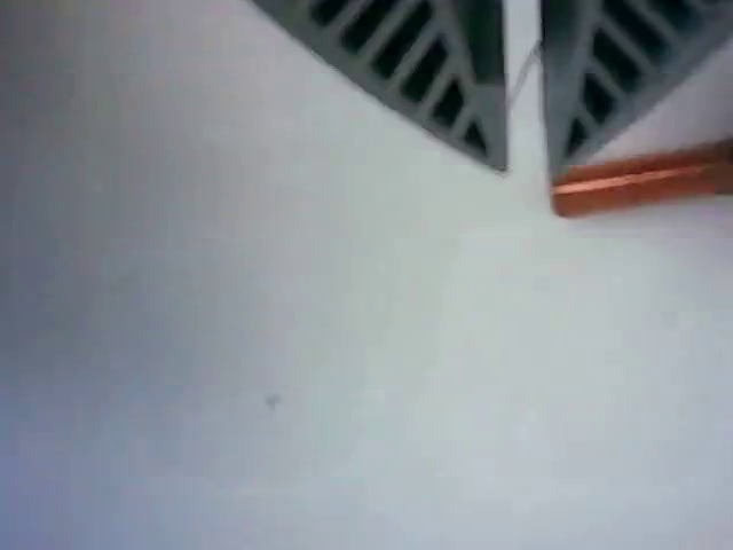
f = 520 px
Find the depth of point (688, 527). 205mm
